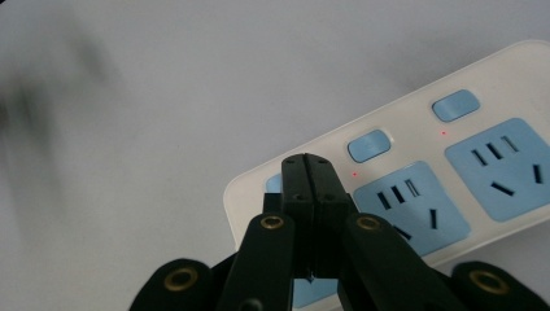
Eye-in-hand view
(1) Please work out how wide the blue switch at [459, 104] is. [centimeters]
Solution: 1.1 centimeters or so.
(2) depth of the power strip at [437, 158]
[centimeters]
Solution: Roughly 11.8 centimeters from the viewpoint.
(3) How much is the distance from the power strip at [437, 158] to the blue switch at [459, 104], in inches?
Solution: 1.1 inches or so.
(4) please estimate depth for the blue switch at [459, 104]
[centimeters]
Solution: About 12.4 centimeters from the camera.
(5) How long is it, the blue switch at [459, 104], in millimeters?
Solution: I'd say 18 millimeters.
